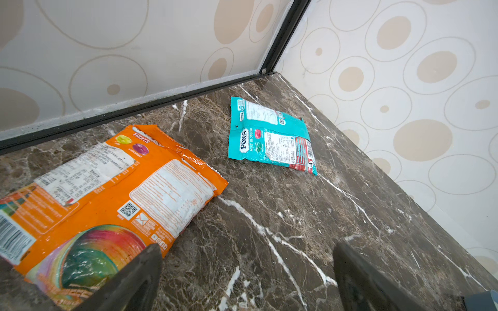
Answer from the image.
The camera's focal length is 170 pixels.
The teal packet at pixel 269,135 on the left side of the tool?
No.

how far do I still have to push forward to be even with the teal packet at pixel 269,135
Approximately 21.8 cm.

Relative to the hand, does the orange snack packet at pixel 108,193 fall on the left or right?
Left.

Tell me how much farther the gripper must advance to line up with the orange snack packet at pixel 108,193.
Approximately 5.4 cm.

